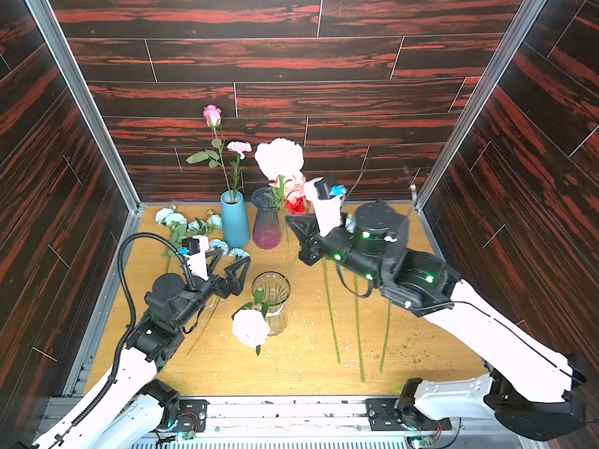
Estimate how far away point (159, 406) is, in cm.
63.1
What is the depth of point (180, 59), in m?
0.82
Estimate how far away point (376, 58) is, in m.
0.82
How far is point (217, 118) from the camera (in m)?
0.86
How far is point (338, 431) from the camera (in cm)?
73.3
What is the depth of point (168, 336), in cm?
55.4
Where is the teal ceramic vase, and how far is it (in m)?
(235, 228), 1.004 m
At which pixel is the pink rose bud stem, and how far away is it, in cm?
(212, 113), 86.1 cm
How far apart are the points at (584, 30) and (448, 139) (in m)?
0.41
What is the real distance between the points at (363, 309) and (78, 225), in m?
0.90
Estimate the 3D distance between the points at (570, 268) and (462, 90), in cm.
57.0
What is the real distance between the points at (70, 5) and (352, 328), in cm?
114.8
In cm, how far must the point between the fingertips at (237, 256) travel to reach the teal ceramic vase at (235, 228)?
30.3
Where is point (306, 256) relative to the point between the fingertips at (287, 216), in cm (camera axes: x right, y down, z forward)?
2.5, 7.1, -7.3
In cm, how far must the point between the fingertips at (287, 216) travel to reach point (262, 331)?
22.0
